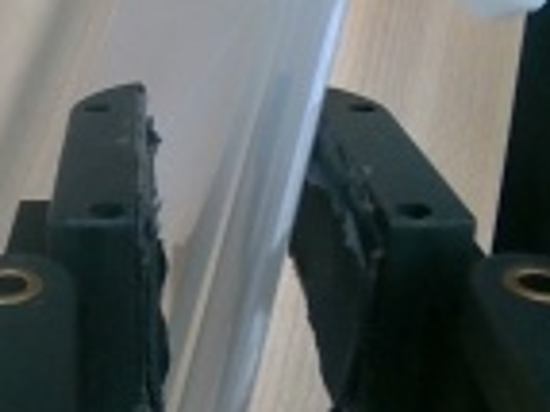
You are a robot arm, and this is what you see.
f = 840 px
Input: is the point at x=390, y=190 closer than 0.12 m to the camera
Output: yes
Input: Which is further off, the point at x=444, y=248 or the point at x=25, y=28?
Output: point at x=25, y=28
Input: How far does the camera sit from the point at x=109, y=244, in m? Digits only.
Output: 0.083
Input: Given the point at x=351, y=55 and the point at x=5, y=340, return the one closer to the camera.
Output: point at x=5, y=340
Input: Need depth of the point at x=94, y=317 from the camera. (Unit: m) Digits only.
Output: 0.084
